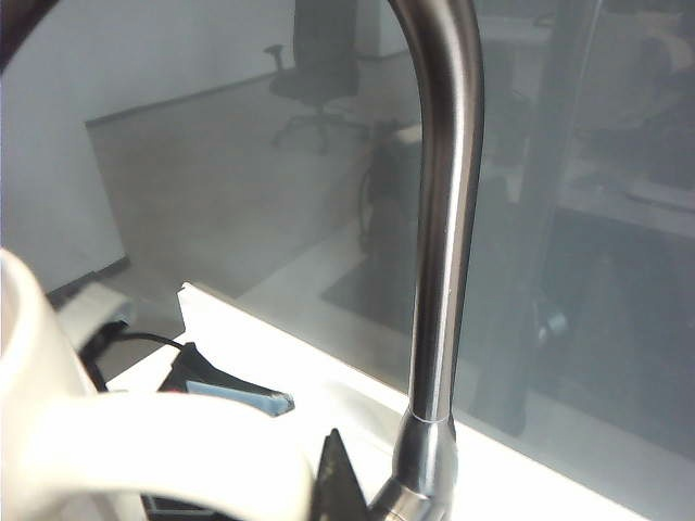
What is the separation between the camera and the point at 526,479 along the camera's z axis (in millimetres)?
343

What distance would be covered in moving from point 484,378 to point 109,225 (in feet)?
1.572

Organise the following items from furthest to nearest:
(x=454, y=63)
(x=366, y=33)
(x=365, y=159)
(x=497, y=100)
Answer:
(x=365, y=159)
(x=366, y=33)
(x=497, y=100)
(x=454, y=63)

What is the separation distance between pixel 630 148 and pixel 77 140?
55.0 centimetres

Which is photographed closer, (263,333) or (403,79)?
(403,79)

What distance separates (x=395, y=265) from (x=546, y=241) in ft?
0.356

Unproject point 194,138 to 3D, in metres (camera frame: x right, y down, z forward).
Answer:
(-0.136, -0.103, 0.424)

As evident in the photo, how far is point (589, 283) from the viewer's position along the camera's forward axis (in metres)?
0.263

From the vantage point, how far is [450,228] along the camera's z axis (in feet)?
0.692

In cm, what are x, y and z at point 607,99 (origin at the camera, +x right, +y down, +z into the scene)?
(11.2, -7.1, 21.9)

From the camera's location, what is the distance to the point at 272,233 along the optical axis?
0.417 m

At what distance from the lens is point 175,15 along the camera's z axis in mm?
374

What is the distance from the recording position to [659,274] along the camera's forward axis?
239mm

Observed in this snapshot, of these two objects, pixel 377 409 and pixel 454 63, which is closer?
pixel 454 63

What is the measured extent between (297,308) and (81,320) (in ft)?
0.710

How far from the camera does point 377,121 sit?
0.985ft

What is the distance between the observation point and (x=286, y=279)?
0.432 m

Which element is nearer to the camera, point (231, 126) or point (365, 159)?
point (365, 159)

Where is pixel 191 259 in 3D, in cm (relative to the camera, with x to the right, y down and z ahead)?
(-17.0, 0.1, 51.9)

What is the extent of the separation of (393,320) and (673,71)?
0.765 ft

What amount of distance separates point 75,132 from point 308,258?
0.340 metres

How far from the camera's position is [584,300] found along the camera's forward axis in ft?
0.883

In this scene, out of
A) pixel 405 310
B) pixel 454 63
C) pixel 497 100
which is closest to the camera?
pixel 454 63
